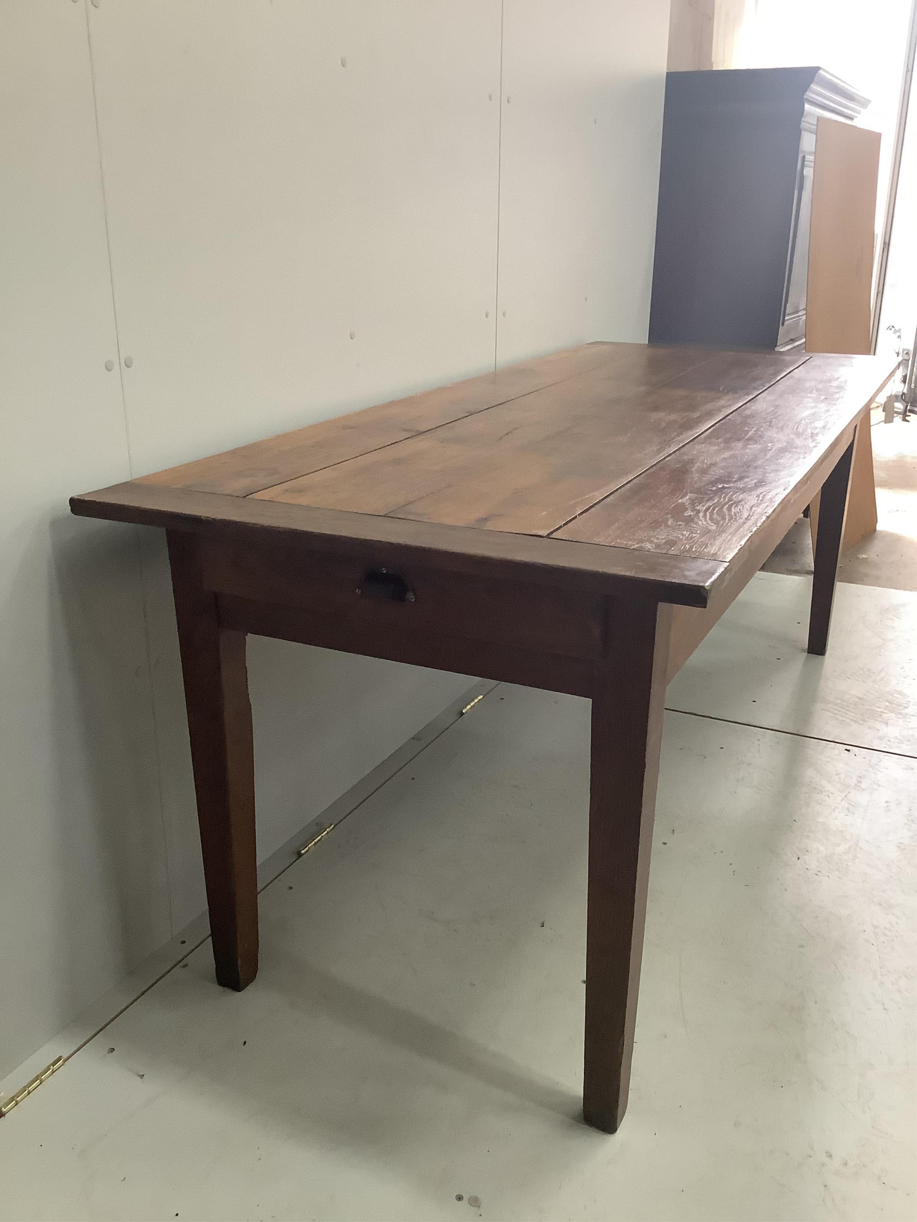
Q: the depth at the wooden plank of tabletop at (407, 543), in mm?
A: Somewhere near 2089 mm.
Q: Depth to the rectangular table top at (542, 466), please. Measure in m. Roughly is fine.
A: That's 2.54 m.
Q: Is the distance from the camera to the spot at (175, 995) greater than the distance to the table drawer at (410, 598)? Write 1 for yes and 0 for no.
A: 1
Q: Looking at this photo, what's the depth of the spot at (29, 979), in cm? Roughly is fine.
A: Estimated at 243 cm.
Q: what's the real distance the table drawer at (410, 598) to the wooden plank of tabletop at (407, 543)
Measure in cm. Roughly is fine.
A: Approximately 12 cm.
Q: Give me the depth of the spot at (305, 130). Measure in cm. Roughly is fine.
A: It's about 276 cm away.
